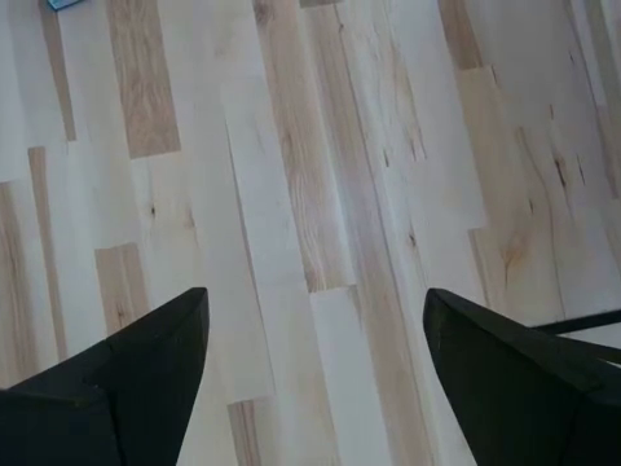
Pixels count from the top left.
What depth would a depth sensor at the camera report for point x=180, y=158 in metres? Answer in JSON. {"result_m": 0.368}
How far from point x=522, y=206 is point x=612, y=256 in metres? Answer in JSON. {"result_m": 0.098}
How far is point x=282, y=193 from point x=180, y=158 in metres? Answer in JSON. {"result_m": 0.097}
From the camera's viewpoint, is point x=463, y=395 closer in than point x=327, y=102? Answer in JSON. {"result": true}
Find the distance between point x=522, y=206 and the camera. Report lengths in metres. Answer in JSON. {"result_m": 0.403}
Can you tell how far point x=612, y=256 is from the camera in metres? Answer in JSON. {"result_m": 0.410}
